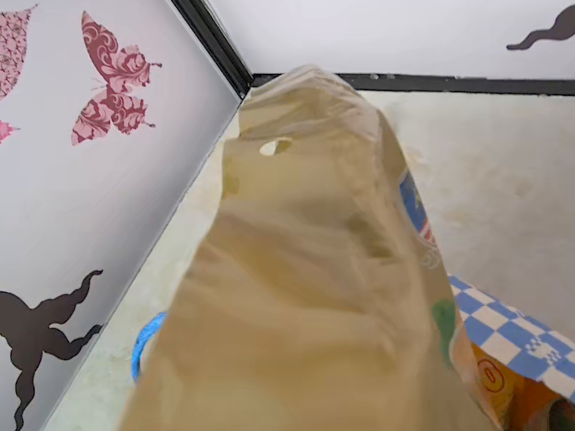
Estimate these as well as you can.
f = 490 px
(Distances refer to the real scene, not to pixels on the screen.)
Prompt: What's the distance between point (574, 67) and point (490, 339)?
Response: I'd say 0.471 m.

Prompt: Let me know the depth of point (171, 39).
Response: Looks like 0.789 m.

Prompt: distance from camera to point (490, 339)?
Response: It's roughly 0.217 m from the lens.

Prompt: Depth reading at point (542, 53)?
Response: Its depth is about 0.582 m.

